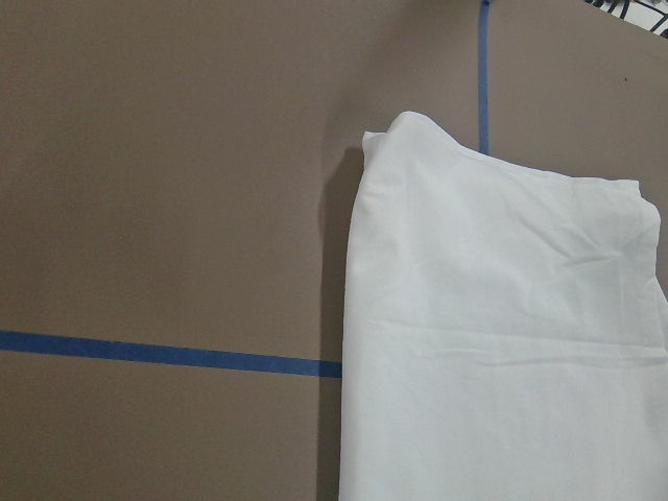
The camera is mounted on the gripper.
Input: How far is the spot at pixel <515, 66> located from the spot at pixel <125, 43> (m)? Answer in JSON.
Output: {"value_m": 0.329}
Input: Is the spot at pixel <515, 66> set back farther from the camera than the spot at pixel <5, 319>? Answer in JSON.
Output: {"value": true}
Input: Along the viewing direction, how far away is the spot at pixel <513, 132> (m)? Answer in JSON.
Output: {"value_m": 0.425}
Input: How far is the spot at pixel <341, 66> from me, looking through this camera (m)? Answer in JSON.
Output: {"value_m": 0.373}
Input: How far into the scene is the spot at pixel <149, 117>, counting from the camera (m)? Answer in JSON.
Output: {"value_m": 0.308}
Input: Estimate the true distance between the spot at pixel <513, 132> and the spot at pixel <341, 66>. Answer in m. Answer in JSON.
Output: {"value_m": 0.164}
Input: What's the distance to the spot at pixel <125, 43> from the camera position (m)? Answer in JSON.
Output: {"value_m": 0.314}
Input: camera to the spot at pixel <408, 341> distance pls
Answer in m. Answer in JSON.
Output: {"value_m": 0.331}
